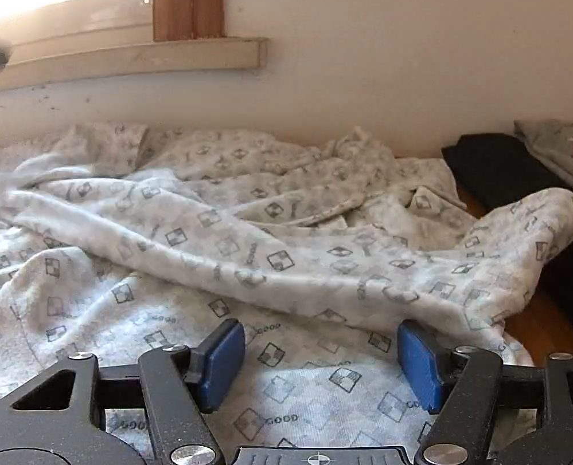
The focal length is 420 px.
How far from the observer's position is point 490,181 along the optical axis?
297 mm

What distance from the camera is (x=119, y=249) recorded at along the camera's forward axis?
0.594 ft

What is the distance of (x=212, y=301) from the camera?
0.15 m

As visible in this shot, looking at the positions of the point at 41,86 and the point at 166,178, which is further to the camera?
the point at 41,86

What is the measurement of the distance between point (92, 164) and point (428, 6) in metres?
0.33

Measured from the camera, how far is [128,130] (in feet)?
1.28

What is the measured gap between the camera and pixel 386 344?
128 millimetres

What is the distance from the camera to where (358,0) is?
1.148 ft

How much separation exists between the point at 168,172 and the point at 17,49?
0.40m

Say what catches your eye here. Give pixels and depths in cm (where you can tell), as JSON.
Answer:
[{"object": "white patterned garment", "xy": [197, 248]}, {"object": "pale windowsill", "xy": [140, 56], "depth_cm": 35.7}]

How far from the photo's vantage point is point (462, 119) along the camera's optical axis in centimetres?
38.9

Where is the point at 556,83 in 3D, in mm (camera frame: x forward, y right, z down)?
(361, 273, -154)

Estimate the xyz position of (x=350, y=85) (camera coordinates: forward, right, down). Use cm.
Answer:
(38.5, 5.9, -13.8)

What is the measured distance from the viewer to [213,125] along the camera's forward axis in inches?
16.15

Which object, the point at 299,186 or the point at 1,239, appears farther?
the point at 299,186

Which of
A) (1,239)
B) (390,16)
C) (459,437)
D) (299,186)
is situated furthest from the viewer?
(390,16)

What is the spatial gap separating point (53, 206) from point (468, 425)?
24.0 centimetres

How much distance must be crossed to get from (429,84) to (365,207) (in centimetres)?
19.2
